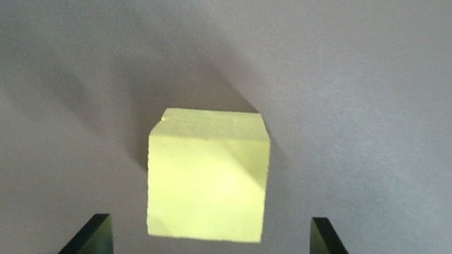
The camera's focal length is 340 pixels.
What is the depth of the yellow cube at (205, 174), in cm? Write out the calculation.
Actual span ≈ 6.2 cm
Endpoints: (148, 171), (267, 178)
Span in the image = √((267 - 148)² + (178 - 171)²) = 119 px
Depth = focal length × actual span / span in the image = 340 × 6.2 / 119 = 17.7 cm
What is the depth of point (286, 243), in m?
0.252
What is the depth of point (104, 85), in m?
0.224
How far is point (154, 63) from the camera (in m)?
0.220
